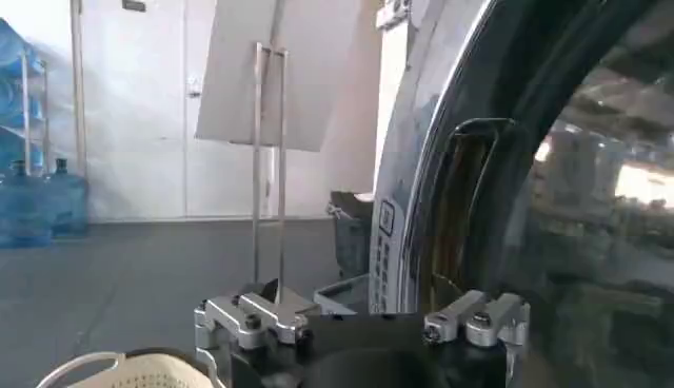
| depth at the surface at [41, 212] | 236.8 centimetres |
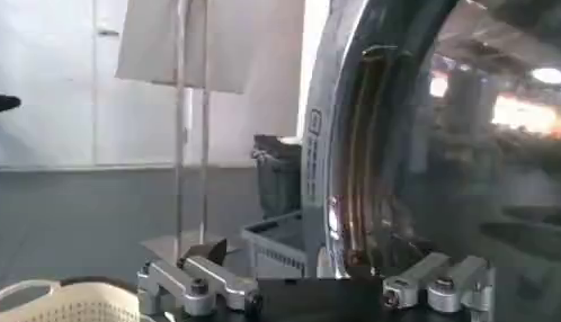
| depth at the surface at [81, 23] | 306.4 centimetres |
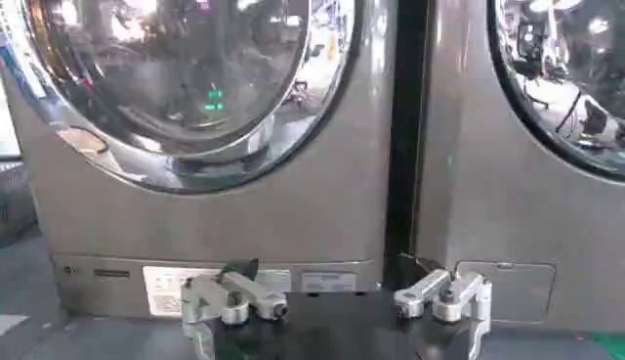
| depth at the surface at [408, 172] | 60.3 centimetres |
